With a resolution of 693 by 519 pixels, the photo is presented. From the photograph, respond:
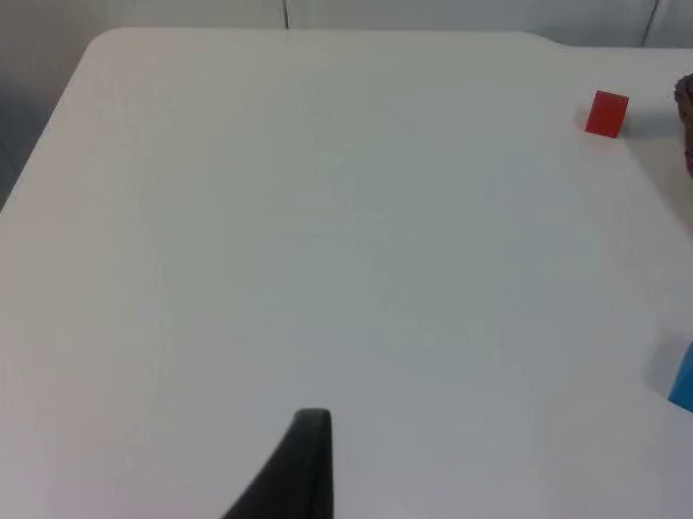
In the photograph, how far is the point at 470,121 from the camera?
63.8cm

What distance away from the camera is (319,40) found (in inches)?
28.79

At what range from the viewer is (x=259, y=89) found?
0.671 m

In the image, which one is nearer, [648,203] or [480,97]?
[648,203]

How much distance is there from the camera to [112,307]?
0.490 metres

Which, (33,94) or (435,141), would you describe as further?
(33,94)

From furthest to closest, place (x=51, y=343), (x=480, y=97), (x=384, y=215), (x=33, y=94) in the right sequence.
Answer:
(x=33, y=94), (x=480, y=97), (x=384, y=215), (x=51, y=343)

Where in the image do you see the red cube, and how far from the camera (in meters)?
(606,114), 0.609 meters

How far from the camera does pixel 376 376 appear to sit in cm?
45.4

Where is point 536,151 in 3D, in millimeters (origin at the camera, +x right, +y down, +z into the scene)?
(170, -109, 609)

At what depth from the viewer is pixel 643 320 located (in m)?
0.485

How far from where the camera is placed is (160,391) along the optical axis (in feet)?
1.461

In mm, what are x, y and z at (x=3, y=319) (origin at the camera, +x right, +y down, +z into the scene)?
(-250, 35, 483)

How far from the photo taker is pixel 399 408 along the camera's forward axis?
43.9 cm

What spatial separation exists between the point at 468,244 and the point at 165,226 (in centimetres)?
24.7

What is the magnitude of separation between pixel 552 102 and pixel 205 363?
42.8 centimetres

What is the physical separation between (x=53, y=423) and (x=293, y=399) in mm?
154

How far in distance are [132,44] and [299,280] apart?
0.384 metres
